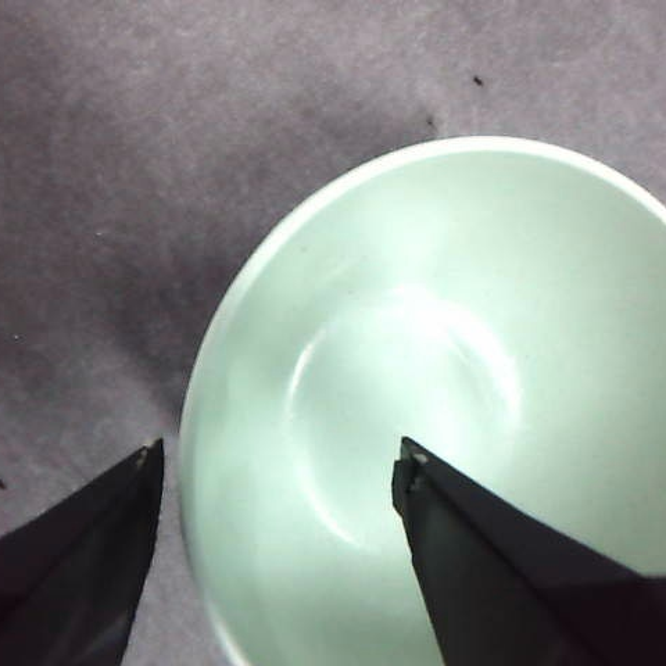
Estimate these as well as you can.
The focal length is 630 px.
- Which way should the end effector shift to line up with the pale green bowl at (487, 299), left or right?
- right
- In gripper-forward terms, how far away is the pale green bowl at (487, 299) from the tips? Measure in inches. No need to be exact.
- 3 in
